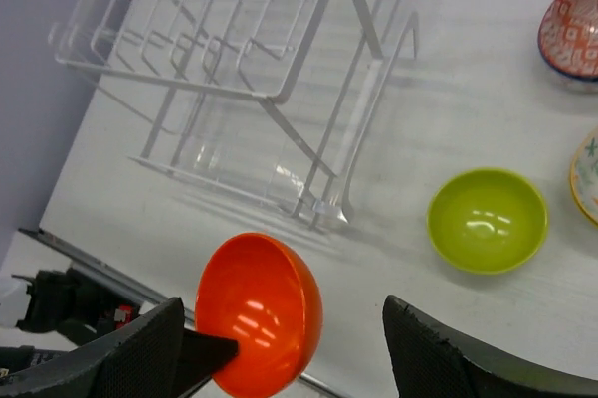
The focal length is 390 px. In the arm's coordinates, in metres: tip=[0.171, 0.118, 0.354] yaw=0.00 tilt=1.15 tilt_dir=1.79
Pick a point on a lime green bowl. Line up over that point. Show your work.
Lime green bowl: pixel (489, 214)
Where the gripper would land: (416, 320)
Gap right in the picture ≈ 0.087 m
Gap up in the picture ≈ 0.110 m
Picture right, in the arm's axes = (cos(yaw), sin(yaw)) = (cos(0.00), sin(0.00)) = (1.000, 0.000)
Picture up, in the arm's axes = (-sin(yaw), cos(yaw)) = (0.000, 1.000)
Move = gap right × picture right + gap up × picture up = 0.087 × (1.000, 0.000) + 0.110 × (0.000, 1.000) = (0.087, 0.110) m
Target = tip + move = (0.171, 0.118) + (0.087, 0.110) = (0.258, 0.228) m
Length of the move = √(0.087² + 0.110²) = 0.140 m
Lined up already (within 0.02 m)? 0.140 ≥ 0.02, so no
